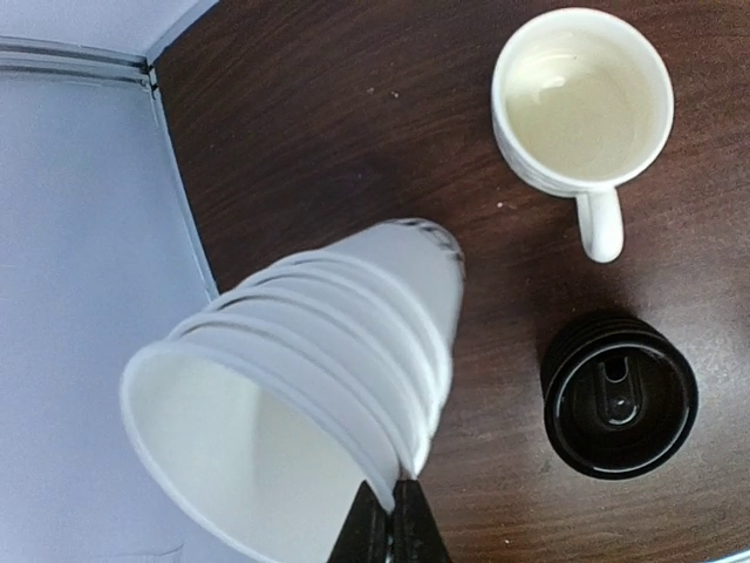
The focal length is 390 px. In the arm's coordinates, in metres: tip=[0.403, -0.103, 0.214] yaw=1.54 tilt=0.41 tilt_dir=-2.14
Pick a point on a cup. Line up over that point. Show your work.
Cup: pixel (581, 94)
Spot straight below the gripper: (489, 308)
Gap right in the picture ≈ 0.062 m
Gap up in the picture ≈ 0.153 m
Picture right, in the arm's axes = (cos(yaw), sin(yaw)) = (cos(1.54), sin(1.54)) = (0.031, 1.000)
Picture up, in the arm's axes = (-sin(yaw), cos(yaw)) = (-1.000, 0.031)
Move = gap right × picture right + gap up × picture up = 0.062 × (0.031, 1.000) + 0.153 × (-1.000, 0.031) = (-0.151, 0.067) m
Goal = tip + move = (0.403, -0.103) + (-0.151, 0.067) = (0.252, -0.036) m
Length of the move = √((-0.151)² + 0.067²) = 0.165 m
Lined up already (within 0.02 m)? 0.165 ≥ 0.02, so no
